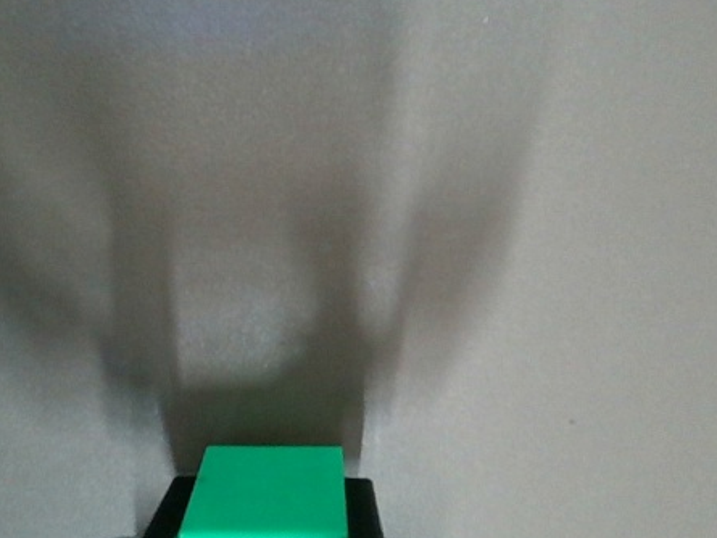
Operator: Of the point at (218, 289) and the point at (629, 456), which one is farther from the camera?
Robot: point at (629, 456)
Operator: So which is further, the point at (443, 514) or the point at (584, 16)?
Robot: point at (443, 514)
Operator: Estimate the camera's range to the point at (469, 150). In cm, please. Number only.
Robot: 14
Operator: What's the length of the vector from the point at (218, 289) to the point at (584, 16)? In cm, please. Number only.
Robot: 10
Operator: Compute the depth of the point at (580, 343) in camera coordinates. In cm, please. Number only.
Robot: 17
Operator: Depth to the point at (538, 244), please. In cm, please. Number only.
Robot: 15
